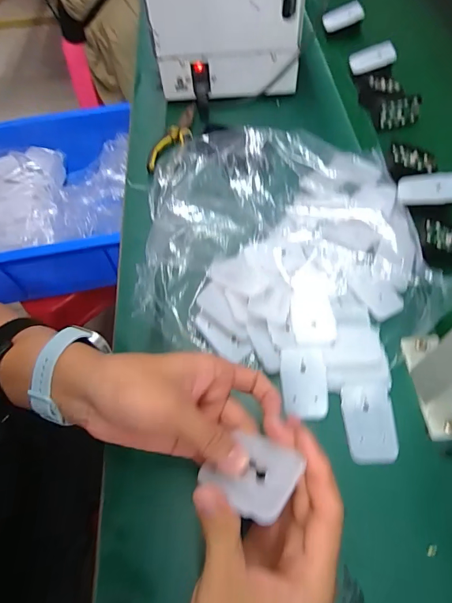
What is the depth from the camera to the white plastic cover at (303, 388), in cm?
37.7
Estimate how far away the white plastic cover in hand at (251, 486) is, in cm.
22.8
